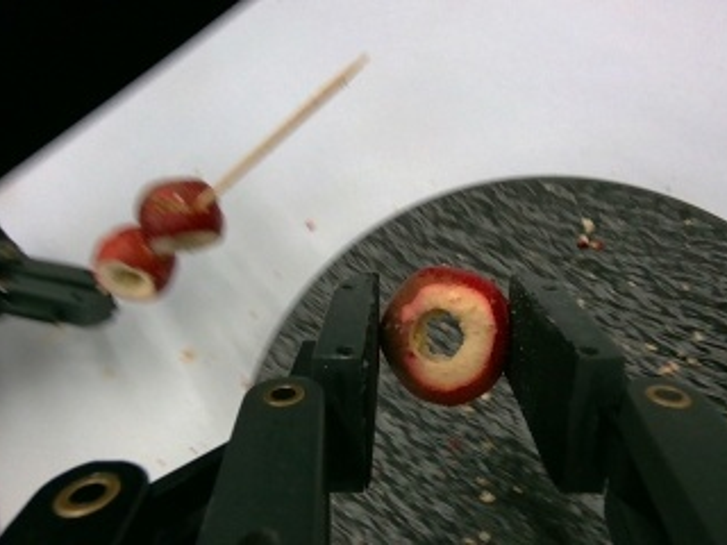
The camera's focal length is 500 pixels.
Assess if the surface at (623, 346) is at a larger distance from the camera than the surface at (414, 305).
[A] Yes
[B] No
A
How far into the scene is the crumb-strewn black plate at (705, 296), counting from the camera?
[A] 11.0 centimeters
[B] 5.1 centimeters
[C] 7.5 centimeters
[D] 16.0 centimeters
D
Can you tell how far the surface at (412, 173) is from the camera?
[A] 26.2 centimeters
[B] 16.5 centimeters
A
